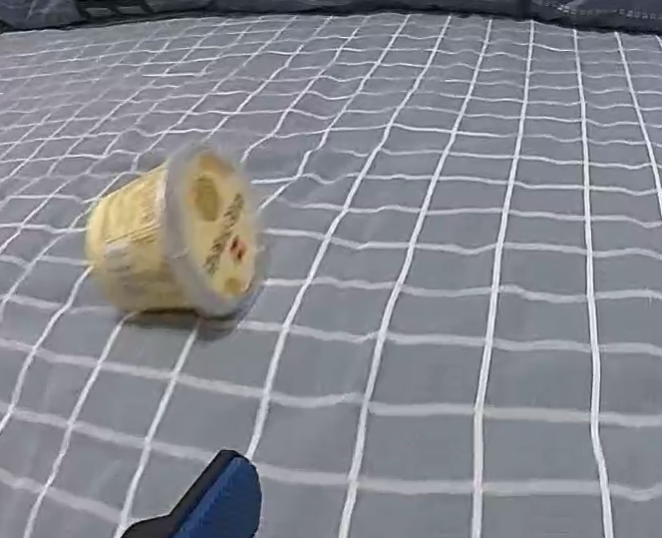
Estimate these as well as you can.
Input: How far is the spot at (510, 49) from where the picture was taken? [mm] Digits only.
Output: 594
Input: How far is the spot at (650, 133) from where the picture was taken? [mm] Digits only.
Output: 423
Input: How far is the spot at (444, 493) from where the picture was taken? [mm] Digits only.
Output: 220
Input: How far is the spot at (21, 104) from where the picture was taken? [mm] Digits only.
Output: 662
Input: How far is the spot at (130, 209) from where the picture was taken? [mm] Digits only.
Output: 289
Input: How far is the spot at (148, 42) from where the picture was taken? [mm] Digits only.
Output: 752
